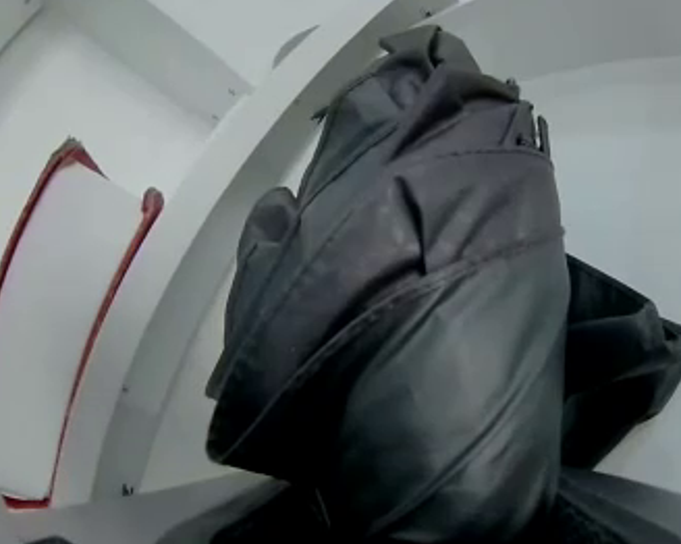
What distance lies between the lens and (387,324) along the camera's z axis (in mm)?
72

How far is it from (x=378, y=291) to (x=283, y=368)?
0.031 metres

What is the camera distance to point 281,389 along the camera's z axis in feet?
0.258

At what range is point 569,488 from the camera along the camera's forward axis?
0.057 m

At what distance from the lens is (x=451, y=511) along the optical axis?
0.192 ft

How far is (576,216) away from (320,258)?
137 mm

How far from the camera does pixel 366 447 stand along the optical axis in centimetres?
7.2

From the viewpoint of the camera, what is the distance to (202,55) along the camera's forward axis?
459 mm

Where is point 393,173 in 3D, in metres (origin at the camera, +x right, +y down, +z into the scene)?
(0.013, -0.025, 0.078)

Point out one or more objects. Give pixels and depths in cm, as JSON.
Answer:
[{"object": "folded black umbrella", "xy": [416, 291], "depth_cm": 7.0}]

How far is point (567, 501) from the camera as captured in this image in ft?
0.178

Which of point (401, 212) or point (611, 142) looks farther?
point (611, 142)

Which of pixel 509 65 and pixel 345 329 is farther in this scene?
pixel 509 65

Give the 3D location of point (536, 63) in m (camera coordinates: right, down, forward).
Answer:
(0.146, -0.175, 0.199)

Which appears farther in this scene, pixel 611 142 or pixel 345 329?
pixel 611 142

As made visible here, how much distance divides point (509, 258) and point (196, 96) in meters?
0.693

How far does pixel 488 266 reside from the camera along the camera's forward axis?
0.232 ft

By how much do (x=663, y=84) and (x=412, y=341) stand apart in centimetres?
23.1
